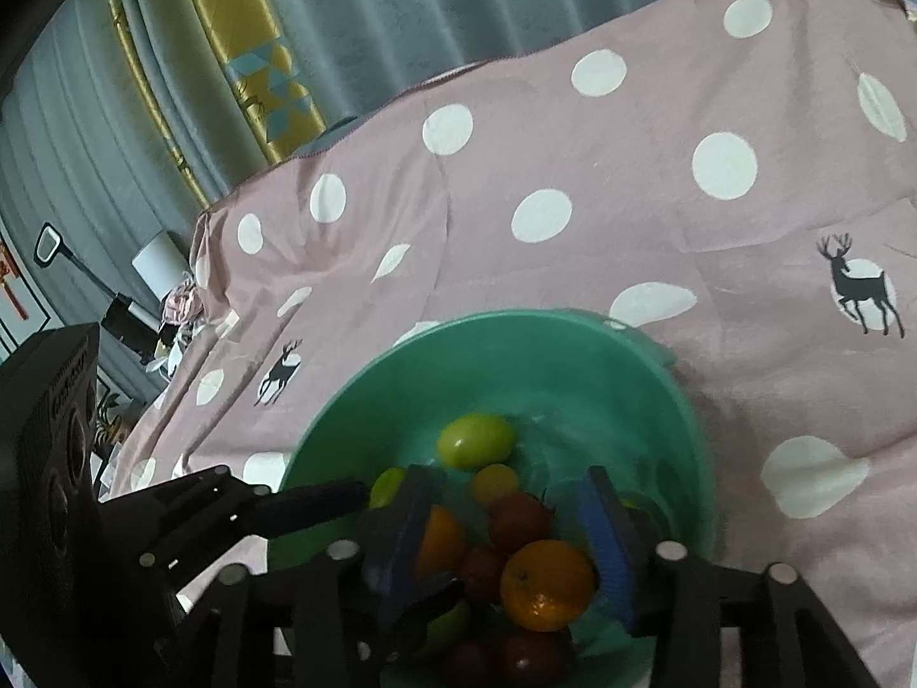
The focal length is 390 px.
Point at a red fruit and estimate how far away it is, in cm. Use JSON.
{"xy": [520, 519], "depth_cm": 18.4}
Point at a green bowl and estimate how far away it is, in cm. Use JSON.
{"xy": [587, 391], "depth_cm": 20.3}
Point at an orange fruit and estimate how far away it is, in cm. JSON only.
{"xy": [548, 583], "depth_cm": 14.6}
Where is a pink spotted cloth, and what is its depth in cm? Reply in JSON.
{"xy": [665, 170], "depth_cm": 33.0}
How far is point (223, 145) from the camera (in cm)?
70.1
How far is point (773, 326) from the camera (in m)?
0.234
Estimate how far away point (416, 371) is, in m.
0.227
